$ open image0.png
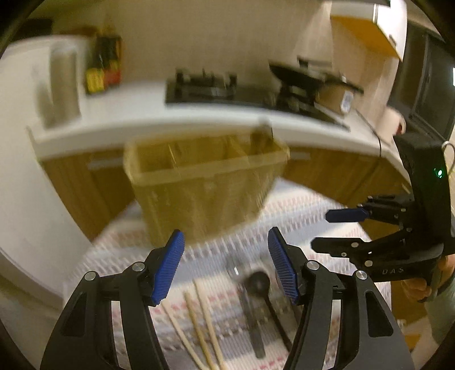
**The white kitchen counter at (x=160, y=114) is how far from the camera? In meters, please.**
approx. 0.319 m

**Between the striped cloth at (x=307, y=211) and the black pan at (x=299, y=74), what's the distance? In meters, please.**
approx. 0.534 m

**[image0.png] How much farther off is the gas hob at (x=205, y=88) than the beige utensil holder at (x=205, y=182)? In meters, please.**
approx. 0.333 m

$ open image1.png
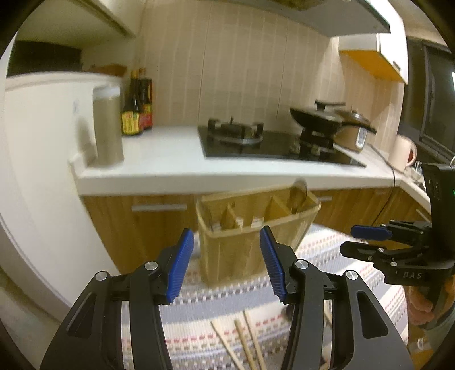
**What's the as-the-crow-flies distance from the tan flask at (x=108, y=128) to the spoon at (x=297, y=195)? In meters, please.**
approx. 0.421 m

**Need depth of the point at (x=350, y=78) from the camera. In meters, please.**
approx. 0.856 m

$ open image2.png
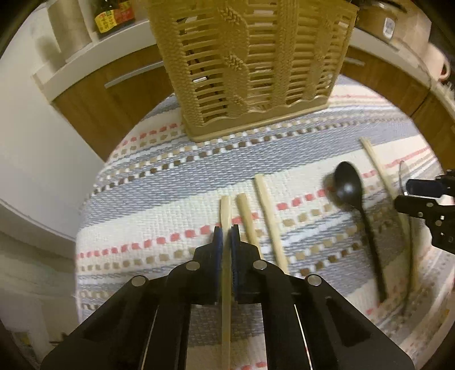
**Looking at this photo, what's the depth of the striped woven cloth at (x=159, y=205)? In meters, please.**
approx. 0.146 m

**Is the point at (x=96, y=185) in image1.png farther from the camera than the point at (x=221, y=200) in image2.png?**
yes

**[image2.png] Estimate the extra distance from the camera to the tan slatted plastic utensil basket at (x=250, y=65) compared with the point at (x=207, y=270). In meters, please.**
approx. 0.032 m

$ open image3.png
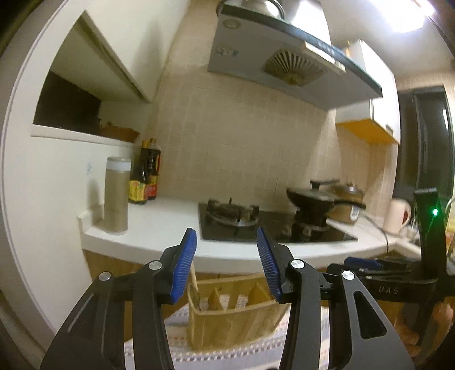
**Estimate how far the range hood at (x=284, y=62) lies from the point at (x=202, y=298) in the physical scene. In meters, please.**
approx. 0.980 m

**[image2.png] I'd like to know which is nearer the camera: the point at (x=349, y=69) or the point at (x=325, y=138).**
the point at (x=325, y=138)

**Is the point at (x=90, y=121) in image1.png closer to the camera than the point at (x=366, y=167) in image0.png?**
yes

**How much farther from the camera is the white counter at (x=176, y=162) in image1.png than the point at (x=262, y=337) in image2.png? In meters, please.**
0.321 m

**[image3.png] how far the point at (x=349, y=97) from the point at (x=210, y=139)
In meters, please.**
approx. 0.887 m

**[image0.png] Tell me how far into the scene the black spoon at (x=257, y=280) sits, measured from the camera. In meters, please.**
approx. 0.211 m

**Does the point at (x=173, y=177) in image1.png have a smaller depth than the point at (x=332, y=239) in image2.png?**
no

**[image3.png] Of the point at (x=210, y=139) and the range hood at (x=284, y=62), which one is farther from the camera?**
the point at (x=210, y=139)

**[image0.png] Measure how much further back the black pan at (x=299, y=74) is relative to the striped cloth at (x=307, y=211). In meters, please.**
approx. 0.191 m

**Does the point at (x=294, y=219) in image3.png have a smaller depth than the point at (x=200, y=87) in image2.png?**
no

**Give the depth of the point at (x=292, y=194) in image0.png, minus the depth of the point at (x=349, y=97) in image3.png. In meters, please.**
-0.389 m

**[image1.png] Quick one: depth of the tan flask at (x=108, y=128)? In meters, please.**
approx. 0.312 m

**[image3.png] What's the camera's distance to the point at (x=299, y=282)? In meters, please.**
approx. 0.070 m

